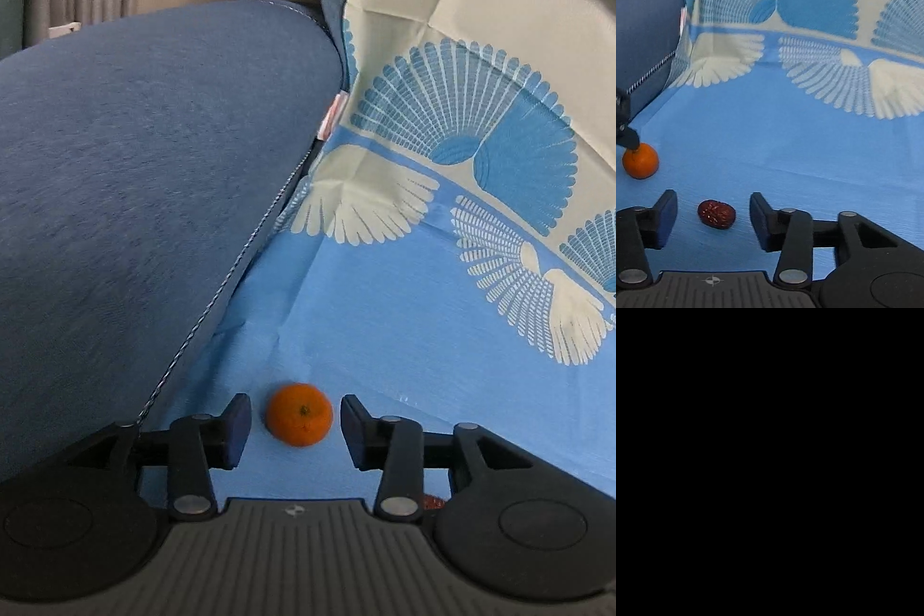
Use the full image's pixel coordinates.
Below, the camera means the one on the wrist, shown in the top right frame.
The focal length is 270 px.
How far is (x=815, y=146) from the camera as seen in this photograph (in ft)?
0.988

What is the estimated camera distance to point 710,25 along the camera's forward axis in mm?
421

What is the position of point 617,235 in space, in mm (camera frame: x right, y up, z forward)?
(-46, -26, 72)

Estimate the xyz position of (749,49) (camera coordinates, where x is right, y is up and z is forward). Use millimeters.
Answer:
(-29, 176, 434)

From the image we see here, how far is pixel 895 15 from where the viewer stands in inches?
14.28

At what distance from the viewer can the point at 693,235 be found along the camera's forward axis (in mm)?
223

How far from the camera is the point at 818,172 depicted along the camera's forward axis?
10.86 inches

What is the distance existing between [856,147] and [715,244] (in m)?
0.183

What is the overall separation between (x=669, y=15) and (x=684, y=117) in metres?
0.184

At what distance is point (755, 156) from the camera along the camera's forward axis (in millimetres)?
292

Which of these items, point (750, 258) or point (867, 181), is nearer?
point (750, 258)

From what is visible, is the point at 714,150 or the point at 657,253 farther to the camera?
the point at 714,150

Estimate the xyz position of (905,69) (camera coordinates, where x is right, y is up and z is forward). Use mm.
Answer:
(227, 129, 389)

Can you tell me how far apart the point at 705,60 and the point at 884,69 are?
302 mm

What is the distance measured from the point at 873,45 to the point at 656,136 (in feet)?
1.185

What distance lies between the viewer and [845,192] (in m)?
0.258

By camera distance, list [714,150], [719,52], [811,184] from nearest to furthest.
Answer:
[811,184]
[714,150]
[719,52]

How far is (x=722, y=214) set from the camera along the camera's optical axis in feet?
0.723

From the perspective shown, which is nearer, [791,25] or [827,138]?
[827,138]

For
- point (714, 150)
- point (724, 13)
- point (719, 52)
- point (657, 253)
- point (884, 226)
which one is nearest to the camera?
point (657, 253)

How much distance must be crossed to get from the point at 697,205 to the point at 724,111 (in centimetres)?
14.7

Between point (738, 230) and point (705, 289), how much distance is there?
0.583ft

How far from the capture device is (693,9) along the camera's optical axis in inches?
16.01
